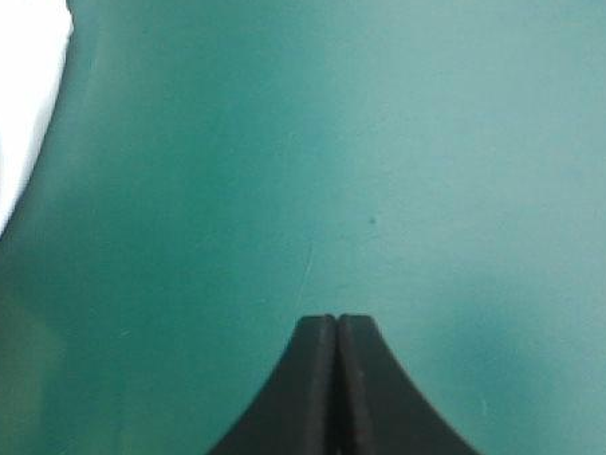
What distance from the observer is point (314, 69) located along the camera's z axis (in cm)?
36.5

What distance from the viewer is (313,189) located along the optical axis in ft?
1.168

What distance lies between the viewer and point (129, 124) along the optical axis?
1.279 ft

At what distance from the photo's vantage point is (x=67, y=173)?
15.57 inches

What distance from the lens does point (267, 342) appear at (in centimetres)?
35.1

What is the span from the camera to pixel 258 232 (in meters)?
0.361

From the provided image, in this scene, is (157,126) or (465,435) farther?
(157,126)

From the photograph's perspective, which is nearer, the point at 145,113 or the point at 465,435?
the point at 465,435

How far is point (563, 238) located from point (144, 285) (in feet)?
0.731

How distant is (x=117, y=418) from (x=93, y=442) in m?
0.018

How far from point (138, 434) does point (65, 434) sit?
0.143 ft

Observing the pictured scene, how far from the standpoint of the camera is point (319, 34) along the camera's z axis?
36.7cm

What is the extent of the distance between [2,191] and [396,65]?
23.6 centimetres

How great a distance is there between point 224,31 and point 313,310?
16.9 centimetres

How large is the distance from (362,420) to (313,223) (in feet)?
0.885

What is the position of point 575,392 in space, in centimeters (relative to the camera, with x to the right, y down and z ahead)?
(12.7, 7.6, 31.1)

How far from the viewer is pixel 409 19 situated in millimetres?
355

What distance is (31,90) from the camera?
15.45 inches

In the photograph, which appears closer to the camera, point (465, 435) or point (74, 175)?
point (465, 435)

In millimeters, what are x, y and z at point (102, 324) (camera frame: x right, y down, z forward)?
(-111, 53, 377)

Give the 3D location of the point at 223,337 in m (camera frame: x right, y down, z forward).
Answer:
(-0.042, 0.058, 0.358)
